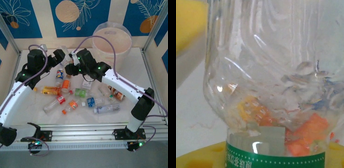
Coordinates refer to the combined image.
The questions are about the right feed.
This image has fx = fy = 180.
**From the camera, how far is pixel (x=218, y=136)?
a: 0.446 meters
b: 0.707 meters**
a: 0.446 meters

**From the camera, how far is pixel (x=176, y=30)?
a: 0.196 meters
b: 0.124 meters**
b: 0.124 meters

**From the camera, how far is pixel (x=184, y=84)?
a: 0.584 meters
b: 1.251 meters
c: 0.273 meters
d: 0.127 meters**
a: 0.584 meters

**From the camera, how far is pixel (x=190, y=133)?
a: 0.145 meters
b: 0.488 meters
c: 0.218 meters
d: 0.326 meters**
b: 0.488 meters

